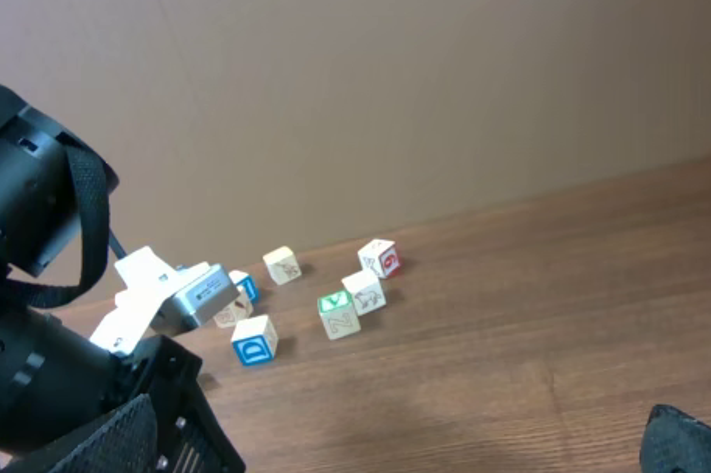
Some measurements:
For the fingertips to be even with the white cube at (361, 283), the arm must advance 34.6 centimeters.
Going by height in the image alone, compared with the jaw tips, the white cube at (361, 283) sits higher.
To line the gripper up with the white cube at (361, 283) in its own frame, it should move 3.8 centimeters left and 16.2 centimeters down.
